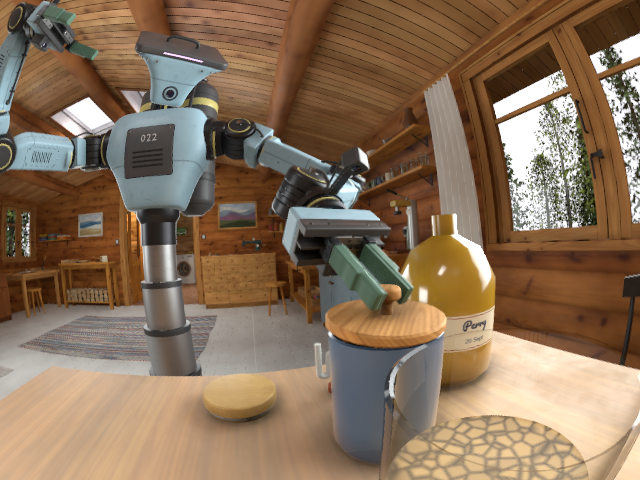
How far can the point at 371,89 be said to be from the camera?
6.277 ft

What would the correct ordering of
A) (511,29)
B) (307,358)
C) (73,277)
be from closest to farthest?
(511,29) < (307,358) < (73,277)

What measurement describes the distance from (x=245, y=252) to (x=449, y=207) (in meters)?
3.437

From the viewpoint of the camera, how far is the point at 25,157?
1.140 feet

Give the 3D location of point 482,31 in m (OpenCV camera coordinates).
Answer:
(0.922, -1.183, 1.014)

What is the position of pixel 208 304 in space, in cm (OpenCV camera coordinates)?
(-179.6, 103.9, 402.7)

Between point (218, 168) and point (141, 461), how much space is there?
4901mm

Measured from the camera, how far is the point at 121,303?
3.980 meters

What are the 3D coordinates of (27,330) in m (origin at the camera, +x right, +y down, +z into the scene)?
(-3.922, 1.214, 1.932)

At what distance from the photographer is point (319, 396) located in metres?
0.334

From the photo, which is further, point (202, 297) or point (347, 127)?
point (202, 297)

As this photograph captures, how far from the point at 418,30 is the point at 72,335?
4421 mm

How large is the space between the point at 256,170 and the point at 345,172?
15.460ft

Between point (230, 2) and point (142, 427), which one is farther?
point (230, 2)

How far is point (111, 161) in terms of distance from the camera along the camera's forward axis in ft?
1.789

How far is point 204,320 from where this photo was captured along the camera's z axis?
3.351m

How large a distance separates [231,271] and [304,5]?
12.432 feet

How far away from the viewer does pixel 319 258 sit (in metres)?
0.285

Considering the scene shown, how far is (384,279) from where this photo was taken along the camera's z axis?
260 mm

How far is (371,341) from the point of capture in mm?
189

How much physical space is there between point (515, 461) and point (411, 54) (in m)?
1.941

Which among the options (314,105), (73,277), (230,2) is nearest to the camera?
(230,2)

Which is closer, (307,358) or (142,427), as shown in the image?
(142,427)
